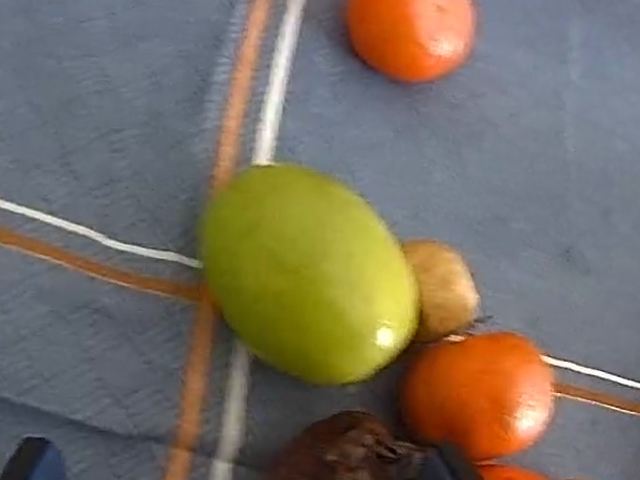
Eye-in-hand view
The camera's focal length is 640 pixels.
1. What does the green fruit at (308, 275) measure across? (in cm) Just the number.
4.8
2. I'm trying to tell which is farther from the camera, the green fruit at (308, 275) or the orange at (407, 11).
orange
3. How far is the green fruit at (308, 275) from the orange at (407, 11)? (in cm) Just the number.
8.2
